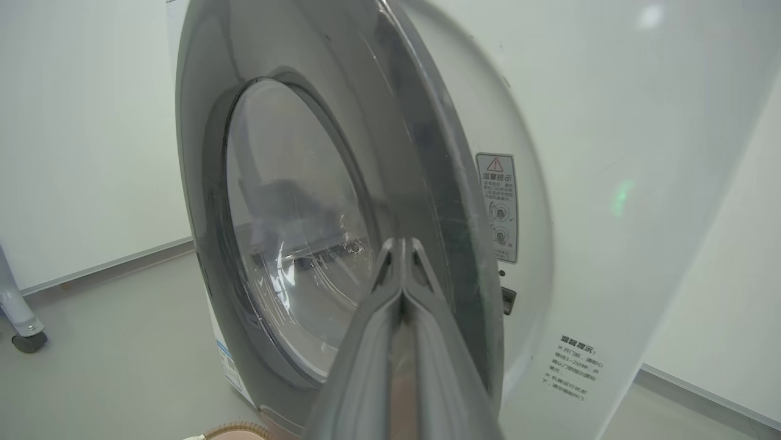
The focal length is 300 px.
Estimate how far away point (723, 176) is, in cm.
12.4
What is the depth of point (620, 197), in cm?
14.7
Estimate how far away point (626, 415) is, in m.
0.641
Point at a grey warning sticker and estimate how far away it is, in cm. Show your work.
Position in the image: (495, 164)
Opposite edges: (494, 154), (509, 261)
Apparent size = √((509 - 494)² + (261 - 154)²) = 108 px
True size ≈ 6.9 cm
Distance = focal length × true size / apparent size = 300 × 6.9 / 108 = 19.2 cm
